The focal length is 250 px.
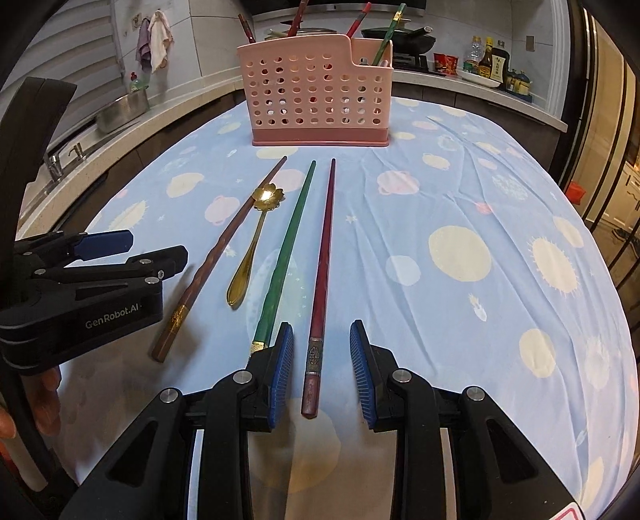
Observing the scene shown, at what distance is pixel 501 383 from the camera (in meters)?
0.10

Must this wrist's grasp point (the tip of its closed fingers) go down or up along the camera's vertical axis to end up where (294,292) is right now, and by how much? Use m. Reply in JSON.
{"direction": "up", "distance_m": 0.023}

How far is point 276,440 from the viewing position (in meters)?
0.09

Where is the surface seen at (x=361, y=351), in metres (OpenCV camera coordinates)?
(0.017, 0.034, 0.098)

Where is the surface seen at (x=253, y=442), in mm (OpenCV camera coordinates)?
(-33, 82, 93)

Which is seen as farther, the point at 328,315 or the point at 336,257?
the point at 336,257

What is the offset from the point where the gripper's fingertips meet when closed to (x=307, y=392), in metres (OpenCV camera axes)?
(-0.008, 0.023, -0.020)

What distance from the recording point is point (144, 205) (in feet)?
0.77

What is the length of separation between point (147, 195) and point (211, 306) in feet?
0.72

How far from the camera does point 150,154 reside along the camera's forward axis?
0.46m

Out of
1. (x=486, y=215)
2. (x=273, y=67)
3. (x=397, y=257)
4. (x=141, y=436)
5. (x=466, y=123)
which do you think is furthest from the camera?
(x=466, y=123)

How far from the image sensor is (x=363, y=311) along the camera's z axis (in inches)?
5.41

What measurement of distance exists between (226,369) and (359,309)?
81 mm

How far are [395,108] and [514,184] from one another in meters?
0.30

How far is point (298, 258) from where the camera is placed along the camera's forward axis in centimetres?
16.5

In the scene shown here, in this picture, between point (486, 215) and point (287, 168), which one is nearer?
point (486, 215)

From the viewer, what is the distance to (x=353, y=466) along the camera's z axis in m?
0.08

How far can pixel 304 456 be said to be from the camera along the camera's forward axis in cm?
8.9

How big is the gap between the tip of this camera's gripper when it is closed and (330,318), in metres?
0.01

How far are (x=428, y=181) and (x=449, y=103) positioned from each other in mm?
721

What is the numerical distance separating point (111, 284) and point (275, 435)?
0.323 ft

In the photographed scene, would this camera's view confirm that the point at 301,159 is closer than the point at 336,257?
No

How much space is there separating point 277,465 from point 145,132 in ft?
2.16

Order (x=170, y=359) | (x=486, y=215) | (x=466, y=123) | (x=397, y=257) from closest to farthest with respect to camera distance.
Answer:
(x=170, y=359), (x=397, y=257), (x=486, y=215), (x=466, y=123)

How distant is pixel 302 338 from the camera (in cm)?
12.9

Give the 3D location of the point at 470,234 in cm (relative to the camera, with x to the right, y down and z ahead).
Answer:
(12.0, -2.8, 17.3)

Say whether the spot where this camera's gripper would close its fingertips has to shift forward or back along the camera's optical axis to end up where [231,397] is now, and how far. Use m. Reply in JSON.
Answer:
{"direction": "back", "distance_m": 0.062}
